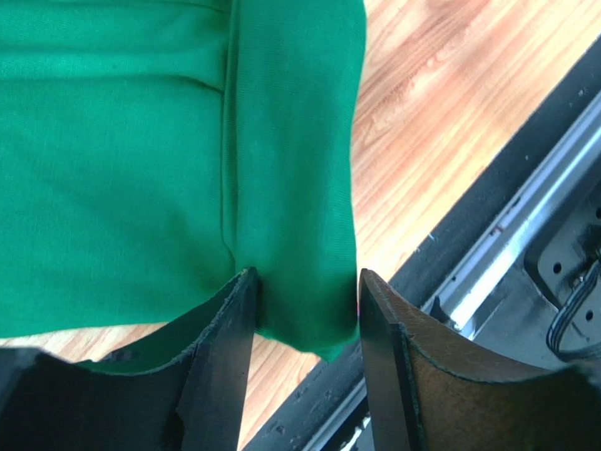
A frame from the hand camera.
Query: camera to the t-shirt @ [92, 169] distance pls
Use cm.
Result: Around 13.7 cm.
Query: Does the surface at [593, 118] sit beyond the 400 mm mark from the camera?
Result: No.
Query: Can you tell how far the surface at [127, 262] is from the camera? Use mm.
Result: Around 143 mm.
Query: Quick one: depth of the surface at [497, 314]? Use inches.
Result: Around 8.2 in.
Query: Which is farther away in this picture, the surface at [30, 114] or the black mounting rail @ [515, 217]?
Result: The black mounting rail @ [515, 217].
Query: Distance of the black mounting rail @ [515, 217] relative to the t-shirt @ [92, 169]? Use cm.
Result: Around 20.5 cm.
